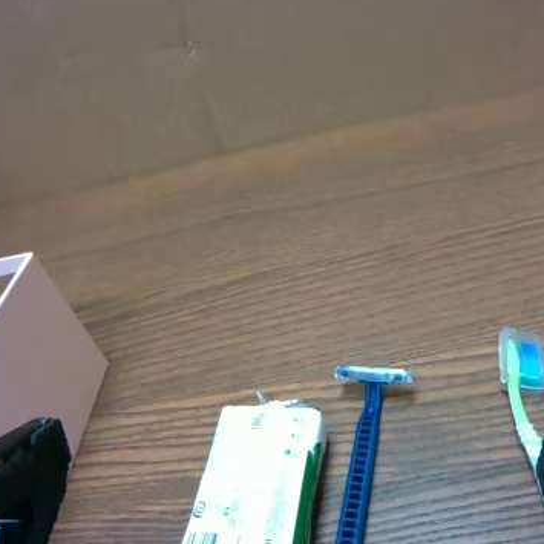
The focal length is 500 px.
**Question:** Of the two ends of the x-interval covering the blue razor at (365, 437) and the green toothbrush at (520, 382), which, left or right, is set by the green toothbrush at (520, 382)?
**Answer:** right

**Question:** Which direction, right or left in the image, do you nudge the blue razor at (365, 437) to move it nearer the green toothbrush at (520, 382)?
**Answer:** right

